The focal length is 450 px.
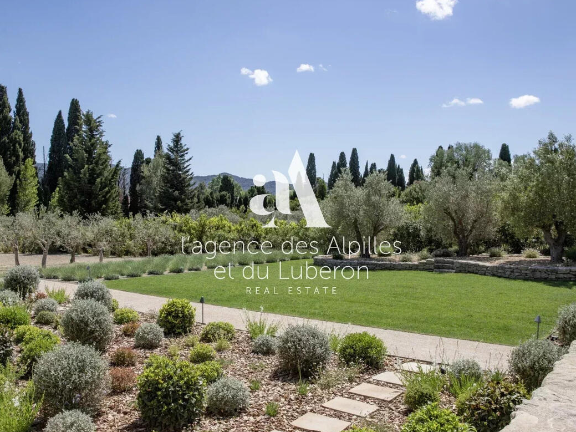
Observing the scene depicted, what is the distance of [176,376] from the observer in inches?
163

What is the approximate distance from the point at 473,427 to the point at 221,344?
3.83m

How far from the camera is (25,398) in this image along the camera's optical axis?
4077mm

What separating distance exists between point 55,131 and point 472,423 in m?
40.8

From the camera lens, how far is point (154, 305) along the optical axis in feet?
32.3

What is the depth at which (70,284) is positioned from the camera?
1297 centimetres

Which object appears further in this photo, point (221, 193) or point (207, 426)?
point (221, 193)

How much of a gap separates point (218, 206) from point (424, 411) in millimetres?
38404

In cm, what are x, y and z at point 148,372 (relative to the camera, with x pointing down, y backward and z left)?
(147, -418, 131)

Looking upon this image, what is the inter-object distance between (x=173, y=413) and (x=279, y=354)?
1.80 metres

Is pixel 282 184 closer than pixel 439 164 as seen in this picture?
Yes

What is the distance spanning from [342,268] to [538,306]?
8.15 m

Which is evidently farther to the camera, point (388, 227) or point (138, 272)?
point (388, 227)

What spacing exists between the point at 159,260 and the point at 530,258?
46.1 ft

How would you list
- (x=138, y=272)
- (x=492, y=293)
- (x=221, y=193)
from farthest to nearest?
(x=221, y=193), (x=138, y=272), (x=492, y=293)

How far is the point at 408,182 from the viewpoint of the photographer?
5808 centimetres

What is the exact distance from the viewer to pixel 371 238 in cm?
1844

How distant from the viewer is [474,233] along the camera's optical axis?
59.6ft

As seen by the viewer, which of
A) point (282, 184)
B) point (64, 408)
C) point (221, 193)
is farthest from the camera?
point (221, 193)

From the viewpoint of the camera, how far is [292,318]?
8503mm

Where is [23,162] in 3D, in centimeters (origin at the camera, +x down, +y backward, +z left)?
(-421, -3523, 2076)

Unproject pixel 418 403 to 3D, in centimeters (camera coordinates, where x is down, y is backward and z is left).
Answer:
(179, -421, -124)

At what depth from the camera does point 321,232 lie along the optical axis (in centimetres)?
2054
